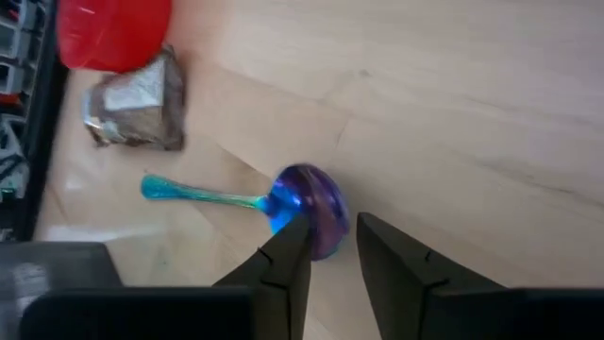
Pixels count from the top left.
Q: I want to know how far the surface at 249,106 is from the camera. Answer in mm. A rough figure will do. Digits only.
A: 182
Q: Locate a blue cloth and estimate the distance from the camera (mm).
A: no blue cloth in view
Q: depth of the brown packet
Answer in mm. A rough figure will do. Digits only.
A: 230
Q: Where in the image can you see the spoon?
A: 282,200
